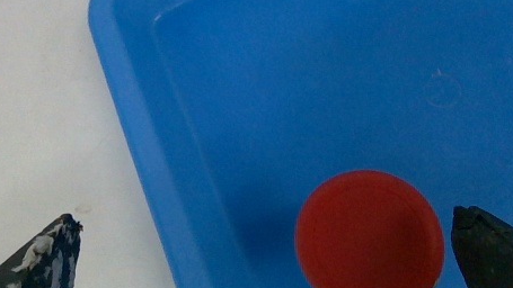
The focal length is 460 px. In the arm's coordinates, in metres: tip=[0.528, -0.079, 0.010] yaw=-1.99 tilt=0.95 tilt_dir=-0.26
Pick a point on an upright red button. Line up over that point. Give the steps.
Upright red button: pixel (370, 243)
Spot straight below the gripper: (285, 239)
Offset right in the picture ≈ 0.022 m
Offset up in the picture ≈ -0.002 m
Picture right, in the arm's axes = (cos(yaw), sin(yaw)) = (cos(-1.99), sin(-1.99)) = (-0.407, -0.913)
Picture up, in the arm's axes = (-sin(yaw), cos(yaw)) = (0.913, -0.407)
Move = offset right × picture right + offset up × picture up = 0.022 × (-0.407, -0.913) + (-0.002) × (0.913, -0.407) = (-0.011, -0.019) m
New position = tip + move = (0.528, -0.079) + (-0.011, -0.019) = (0.517, -0.098) m
Distance to move = √((-0.011)² + (-0.019)²) = 0.022 m
Already lined up (within 0.02 m)? 0.022 ≥ 0.02, so no
